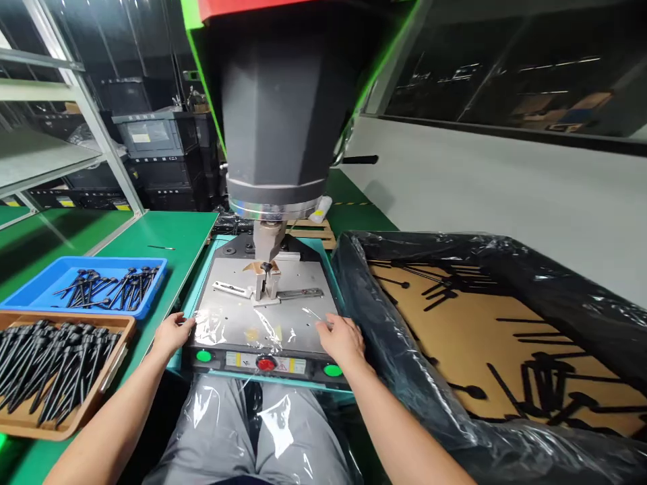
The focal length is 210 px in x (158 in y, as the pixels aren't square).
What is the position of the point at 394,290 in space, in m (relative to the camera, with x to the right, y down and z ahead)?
(0.201, 0.200, 0.814)

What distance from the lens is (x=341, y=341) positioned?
46.6cm

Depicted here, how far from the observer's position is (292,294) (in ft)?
1.999

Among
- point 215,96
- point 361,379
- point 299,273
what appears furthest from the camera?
point 299,273

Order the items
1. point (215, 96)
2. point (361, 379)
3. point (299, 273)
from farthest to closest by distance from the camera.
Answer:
point (299, 273)
point (361, 379)
point (215, 96)

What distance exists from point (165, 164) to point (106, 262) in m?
1.004

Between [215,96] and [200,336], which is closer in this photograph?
[215,96]

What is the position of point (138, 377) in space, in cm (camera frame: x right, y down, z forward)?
(-29.7, 31.7, 27.2)

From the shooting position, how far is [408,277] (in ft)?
2.883

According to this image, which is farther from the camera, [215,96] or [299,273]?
[299,273]

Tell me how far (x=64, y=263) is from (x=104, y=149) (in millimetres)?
611

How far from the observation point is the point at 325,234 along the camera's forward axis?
2.167 meters

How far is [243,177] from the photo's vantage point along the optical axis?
25.4cm

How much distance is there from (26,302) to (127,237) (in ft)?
2.332

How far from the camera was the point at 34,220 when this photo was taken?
63.3 centimetres

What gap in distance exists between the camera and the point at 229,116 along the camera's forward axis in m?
0.211

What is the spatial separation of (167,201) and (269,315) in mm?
1344

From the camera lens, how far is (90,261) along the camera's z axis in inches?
18.20

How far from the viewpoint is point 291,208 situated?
32.5 cm

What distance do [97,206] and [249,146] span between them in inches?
71.37

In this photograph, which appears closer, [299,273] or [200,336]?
[200,336]

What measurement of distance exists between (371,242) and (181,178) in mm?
1232

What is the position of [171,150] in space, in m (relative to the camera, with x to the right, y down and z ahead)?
(-0.863, -0.765, 1.051)
